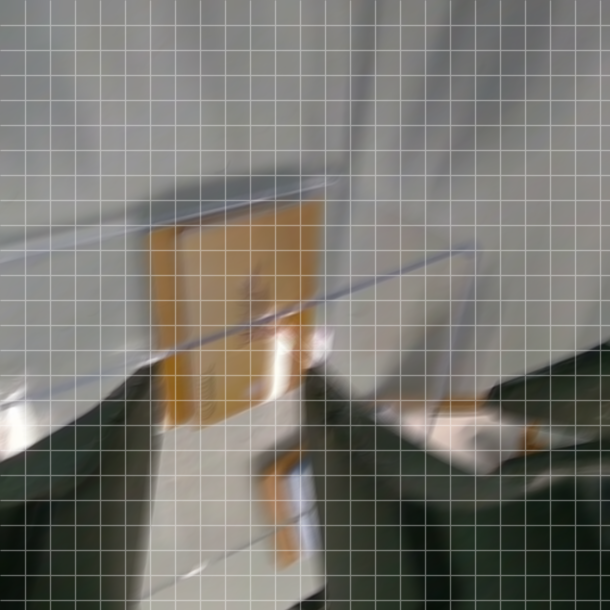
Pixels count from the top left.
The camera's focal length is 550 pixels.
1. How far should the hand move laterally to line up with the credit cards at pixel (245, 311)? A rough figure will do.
right: 6 mm
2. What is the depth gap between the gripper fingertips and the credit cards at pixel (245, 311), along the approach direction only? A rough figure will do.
52 mm
